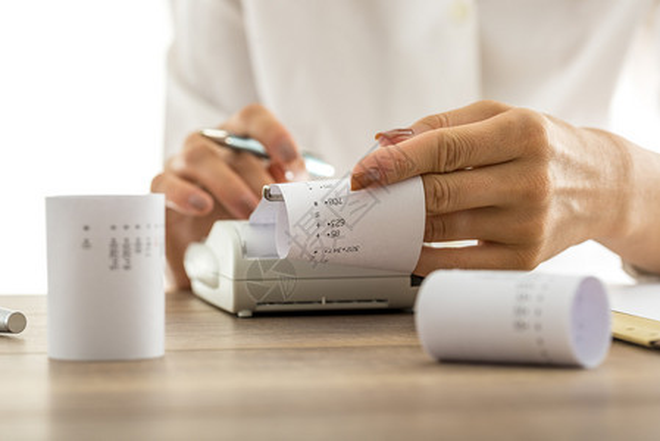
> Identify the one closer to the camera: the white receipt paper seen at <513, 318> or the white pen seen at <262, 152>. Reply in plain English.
Of the two, the white receipt paper seen at <513, 318> and the white pen seen at <262, 152>, the one nearest the camera is the white receipt paper.
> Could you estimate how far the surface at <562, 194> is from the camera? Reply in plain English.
Along the camera's viewing axis, the surface at <562, 194> is 46.0 centimeters out.
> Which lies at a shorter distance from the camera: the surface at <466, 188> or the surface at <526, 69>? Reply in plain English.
In the comparison between the surface at <466, 188> and the surface at <526, 69>, the closer to the camera is the surface at <466, 188>.
